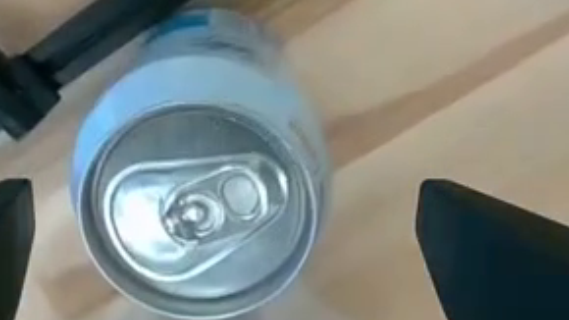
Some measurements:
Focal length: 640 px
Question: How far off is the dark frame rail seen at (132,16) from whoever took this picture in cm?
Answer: 22.5

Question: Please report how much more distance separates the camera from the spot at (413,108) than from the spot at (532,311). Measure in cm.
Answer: 17.6

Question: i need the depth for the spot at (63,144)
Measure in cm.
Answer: 25.8

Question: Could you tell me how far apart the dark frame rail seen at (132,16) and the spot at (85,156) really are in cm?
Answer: 10.1

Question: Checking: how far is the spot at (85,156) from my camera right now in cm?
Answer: 13.9

